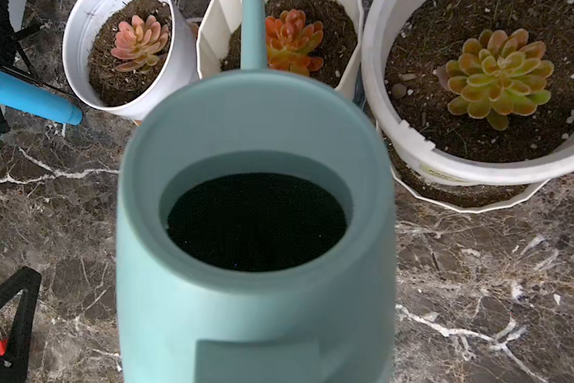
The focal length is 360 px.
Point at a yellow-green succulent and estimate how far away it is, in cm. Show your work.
Position in the image: (500, 74)
Edge pixels: (474, 38), (517, 114)
Apparent size = sqrt((517 - 474)^2 + (114 - 38)^2) = 87 px
True size: about 5.7 cm
Distance = focal length * true size / apparent size = 360 * 5.7 / 87 = 23.6 cm
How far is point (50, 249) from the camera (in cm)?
51.6
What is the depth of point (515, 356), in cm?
31.8
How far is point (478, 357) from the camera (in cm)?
32.8
